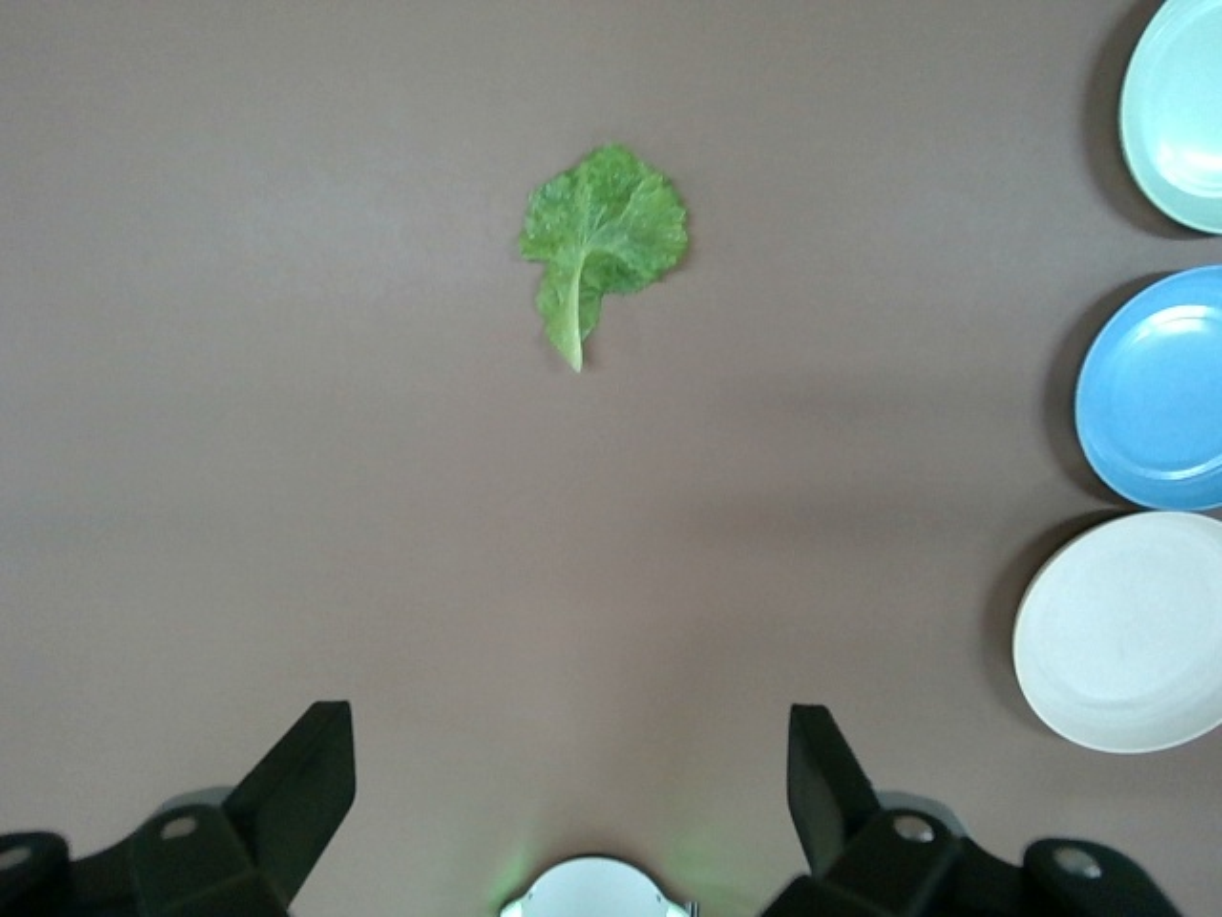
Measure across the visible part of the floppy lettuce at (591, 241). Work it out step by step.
Actual span: about 13.9 cm
Edges: (537, 301), (657, 170)
Span in pixels = sqrt((657 - 537)^2 + (301 - 170)^2) = 178 px
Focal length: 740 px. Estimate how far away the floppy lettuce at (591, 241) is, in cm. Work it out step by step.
Depth = focal length * actual span / span in pixels = 740 * 13.9 / 178 = 57.8 cm
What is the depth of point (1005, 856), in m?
0.716
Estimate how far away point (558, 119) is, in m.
0.575
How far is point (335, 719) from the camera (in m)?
0.144
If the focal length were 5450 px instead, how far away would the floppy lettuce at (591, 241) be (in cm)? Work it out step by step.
Depth = focal length * actual span / span in pixels = 5450 * 13.9 / 178 = 425.6 cm
